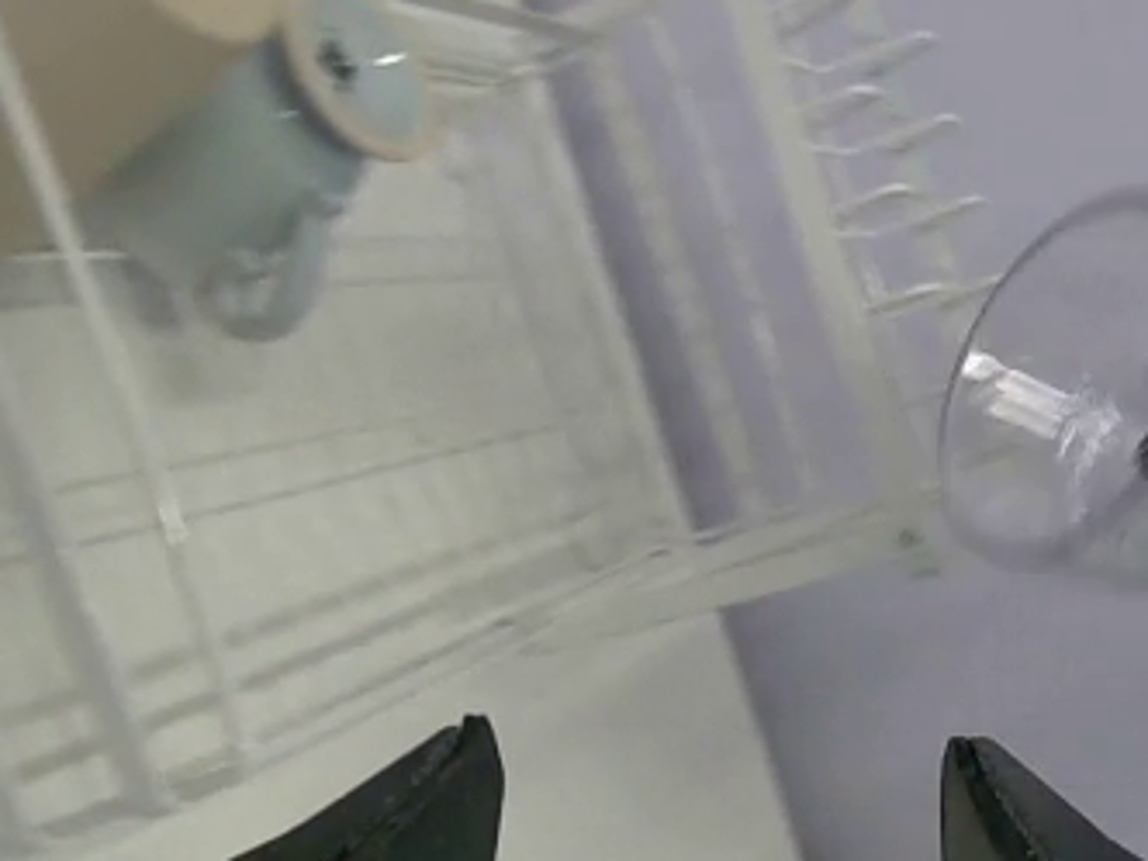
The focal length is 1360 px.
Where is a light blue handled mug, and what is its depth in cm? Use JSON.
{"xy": [233, 195], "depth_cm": 43.9}
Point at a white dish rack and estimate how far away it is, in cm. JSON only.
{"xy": [295, 489], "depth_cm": 56.1}
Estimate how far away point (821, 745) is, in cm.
90.2
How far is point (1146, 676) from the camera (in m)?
0.808
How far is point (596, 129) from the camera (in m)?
0.879
